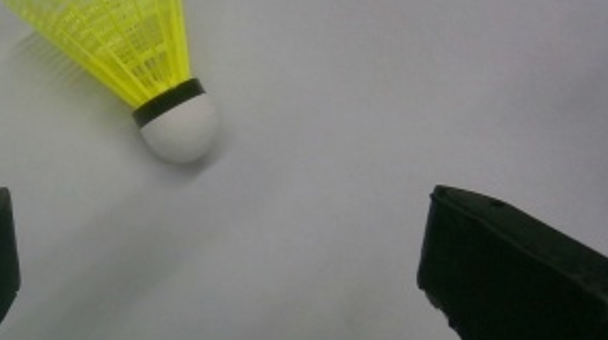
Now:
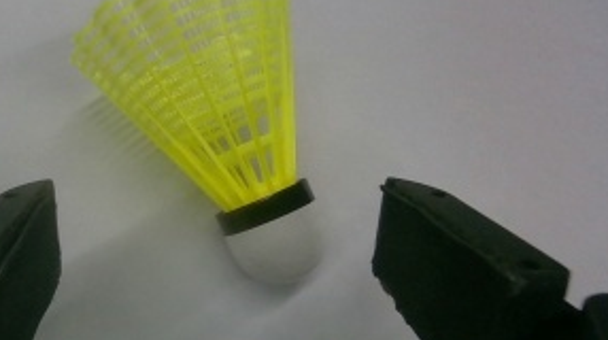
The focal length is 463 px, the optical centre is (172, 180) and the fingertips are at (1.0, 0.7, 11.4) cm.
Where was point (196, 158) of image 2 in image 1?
[110, 69]
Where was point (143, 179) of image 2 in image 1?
[73, 96]
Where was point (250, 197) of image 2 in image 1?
[154, 93]
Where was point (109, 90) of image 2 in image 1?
[35, 21]
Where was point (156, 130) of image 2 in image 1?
[76, 49]
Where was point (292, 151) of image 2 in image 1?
[184, 56]
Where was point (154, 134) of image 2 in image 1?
[75, 54]
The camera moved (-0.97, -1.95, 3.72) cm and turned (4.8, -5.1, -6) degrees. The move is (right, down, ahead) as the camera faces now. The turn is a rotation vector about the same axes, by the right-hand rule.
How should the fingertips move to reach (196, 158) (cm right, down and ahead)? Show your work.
Match in image 1: (110, 69)
Lens distortion: small
Corrected for the turn = (110, 69) rotated by (-4.8, 5.1, 6) degrees = (162, 106)
Parallax in y = 106 - 158 = -52 px
Pixels from centre = 106 - 180 = -74 px
Depth = (focal length * move down - pixels from centre * move ahead) / parallax = (463 * (-1.95) - (-74) * 3.72) / (-52) = (-902.85 - (-275.28)) / (-52) = -627.57 / (-52) = 12.1 cm
Right of the camera = (x - centre x) * depth / focal length = (196 - 172) * 12.1 / 463 = 0.6 cm
Down from the camera = (y - centre y) * depth / focal length = (158 - 180) * 12.1 / 463 = -0.6 cm
Offset = (right, down, depth) - fingertips = (0.6, -0.6, 12.1) - (1.0, 0.7, 11.4) = (-0.4, -1.3, 0.7) cm
Is that point where the fingertips would close? maybe
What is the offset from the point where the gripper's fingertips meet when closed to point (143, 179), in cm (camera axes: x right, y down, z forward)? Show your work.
Match in image 1: (73, 96)
Lens distortion: small
Corrected for the turn = (73, 96) rotated by (-4.8, 5.1, 6) degrees = (123, 129)
Parallax in y = 129 - 179 = -50 px
Pixels from centre = 129 - 180 = -51 px
Depth = (focal length * move down - pixels from centre * move ahead) / parallax = (463 * (-1.95) - (-51) * 3.72) / (-50) = (-902.85 - (-189.72)) / (-50) = -713.13 / (-50) = 14.3 cm
Right of the camera = (x - centre x) * depth / focal length = (143 - 172) * 14.3 / 463 = -0.9 cm
Down from the camera = (y - centre y) * depth / focal length = (179 - 180) * 14.3 / 463 = 0.0 cm
Offset = (right, down, depth) - fingertips = (-0.9, 0.0, 14.3) - (1.0, 0.7, 11.4) = (-1.9, -0.7, 2.9) cm
Is that point where the fingertips would close? no
